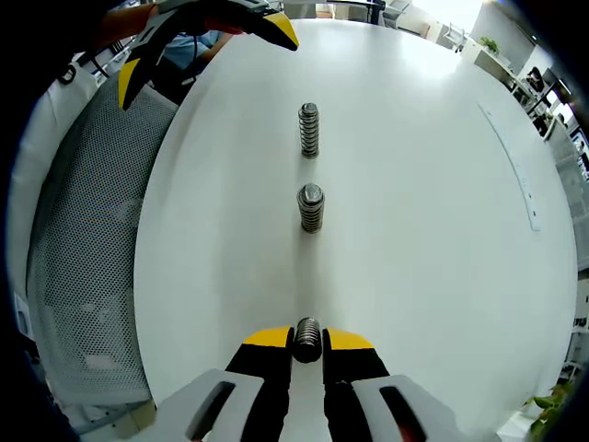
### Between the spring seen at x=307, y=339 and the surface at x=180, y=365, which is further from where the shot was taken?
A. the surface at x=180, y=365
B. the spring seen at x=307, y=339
A

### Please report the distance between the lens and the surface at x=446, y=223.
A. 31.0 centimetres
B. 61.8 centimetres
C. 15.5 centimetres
C

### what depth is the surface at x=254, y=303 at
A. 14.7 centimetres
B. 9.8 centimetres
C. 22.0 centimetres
A

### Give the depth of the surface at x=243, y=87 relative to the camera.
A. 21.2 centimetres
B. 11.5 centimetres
A

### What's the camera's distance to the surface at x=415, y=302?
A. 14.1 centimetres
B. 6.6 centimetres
A

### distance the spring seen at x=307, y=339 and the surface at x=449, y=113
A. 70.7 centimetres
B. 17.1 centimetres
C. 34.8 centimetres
C

